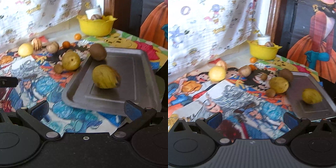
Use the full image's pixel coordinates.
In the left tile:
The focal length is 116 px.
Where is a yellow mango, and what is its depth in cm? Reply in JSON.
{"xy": [106, 77], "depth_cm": 22.5}
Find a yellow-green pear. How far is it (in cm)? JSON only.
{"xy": [71, 61], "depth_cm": 29.4}
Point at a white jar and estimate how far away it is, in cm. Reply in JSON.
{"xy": [93, 11], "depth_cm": 50.5}
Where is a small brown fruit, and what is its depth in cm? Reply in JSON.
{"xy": [58, 68], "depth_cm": 30.9}
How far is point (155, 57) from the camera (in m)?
0.409
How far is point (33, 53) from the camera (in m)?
0.420
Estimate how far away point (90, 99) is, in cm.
23.7
